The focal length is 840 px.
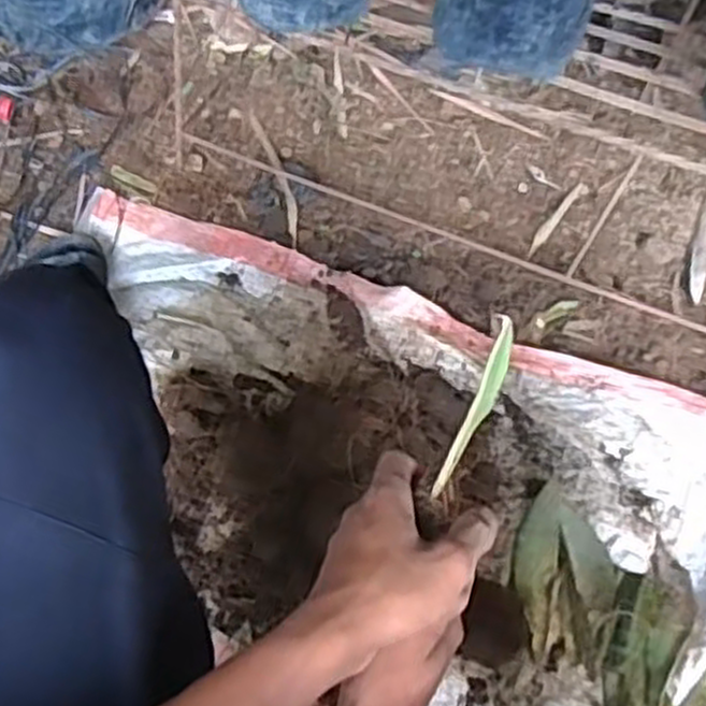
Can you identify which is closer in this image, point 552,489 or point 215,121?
point 552,489

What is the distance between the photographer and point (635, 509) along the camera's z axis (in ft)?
3.062

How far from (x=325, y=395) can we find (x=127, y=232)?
1.294 feet

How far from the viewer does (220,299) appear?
39.28 inches

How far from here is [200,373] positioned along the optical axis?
3.055 feet

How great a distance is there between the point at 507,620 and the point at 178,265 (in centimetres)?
54.0

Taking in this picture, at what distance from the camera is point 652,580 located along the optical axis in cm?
88.1

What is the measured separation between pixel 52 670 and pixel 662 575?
26.55 inches

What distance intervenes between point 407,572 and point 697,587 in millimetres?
546

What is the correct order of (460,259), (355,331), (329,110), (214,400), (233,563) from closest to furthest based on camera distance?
(233,563) < (214,400) < (355,331) < (460,259) < (329,110)

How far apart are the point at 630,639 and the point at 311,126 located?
0.767 m

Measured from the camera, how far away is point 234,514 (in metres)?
0.855

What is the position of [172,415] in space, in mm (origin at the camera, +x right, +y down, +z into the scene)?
(-191, 66, 875)

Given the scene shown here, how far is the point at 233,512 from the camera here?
33.73 inches

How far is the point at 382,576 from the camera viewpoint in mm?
425

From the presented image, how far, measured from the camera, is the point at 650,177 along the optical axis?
125.8cm

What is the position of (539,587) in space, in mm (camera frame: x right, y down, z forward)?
(176, 224, 857)

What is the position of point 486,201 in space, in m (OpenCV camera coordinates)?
(0.179, -0.209, 1.182)

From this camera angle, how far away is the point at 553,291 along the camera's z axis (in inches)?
41.47

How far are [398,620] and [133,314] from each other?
2.098 feet

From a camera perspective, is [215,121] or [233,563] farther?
[215,121]

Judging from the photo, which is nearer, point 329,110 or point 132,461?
point 132,461

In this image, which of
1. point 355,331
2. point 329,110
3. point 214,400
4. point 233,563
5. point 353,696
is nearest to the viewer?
point 353,696
